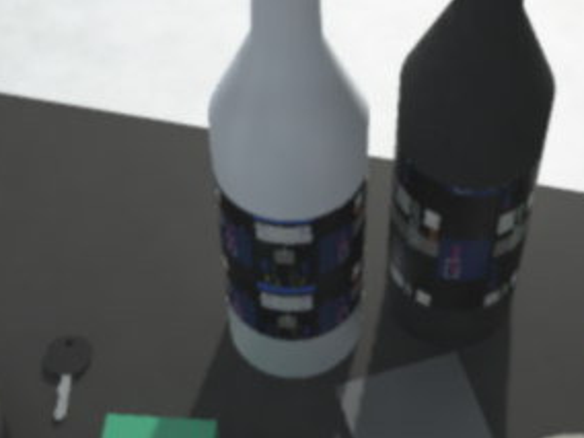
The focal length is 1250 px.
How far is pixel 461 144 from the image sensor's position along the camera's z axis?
573mm

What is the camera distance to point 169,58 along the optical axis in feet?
5.719

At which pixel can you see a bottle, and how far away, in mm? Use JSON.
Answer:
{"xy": [469, 132], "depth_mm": 567}

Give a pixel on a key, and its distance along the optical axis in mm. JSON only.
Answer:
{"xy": [66, 365], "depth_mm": 717}

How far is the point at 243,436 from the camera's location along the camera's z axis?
0.691 m

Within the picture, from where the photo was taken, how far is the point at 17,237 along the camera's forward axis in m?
0.773

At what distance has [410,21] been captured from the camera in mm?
1778

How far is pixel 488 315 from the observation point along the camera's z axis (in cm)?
70.0
